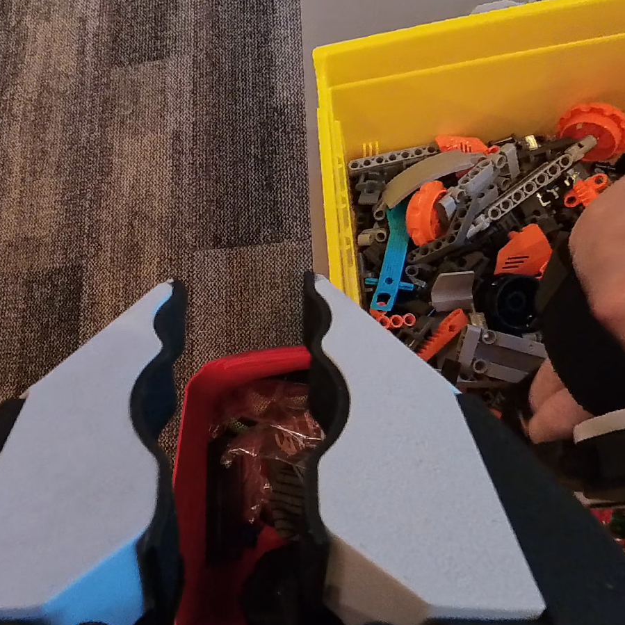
1. The small red bin seen at 208,395 or the spot at pixel 455,346, farther from camera?
Between the small red bin seen at 208,395 and the spot at pixel 455,346, the greater distance from the camera belongs to the small red bin seen at 208,395.
2. distance from camera to the spot at pixel 105,553 in inches?
In camera coordinates, the spot at pixel 105,553 has a depth of 2.6 inches.
3. How far back from the lens is the spot at pixel 476,79 in inches?
The z-distance from the camera to the spot at pixel 476,79 is 12.7 inches.
4. how much behind the spot at pixel 553,496 is the spot at pixel 229,523
Use inches.
The spot at pixel 229,523 is more remote from the camera than the spot at pixel 553,496 by 13.9 inches.
5. What's farther from the viewpoint: the spot at pixel 241,227 or the spot at pixel 388,140?
As for the spot at pixel 241,227 and the spot at pixel 388,140, the farther away is the spot at pixel 241,227.
6. Checking: how far is the spot at pixel 388,140 from the small red bin seen at 208,395 in inches?
The vector from the spot at pixel 388,140 to the small red bin seen at 208,395 has a length of 9.4 inches.
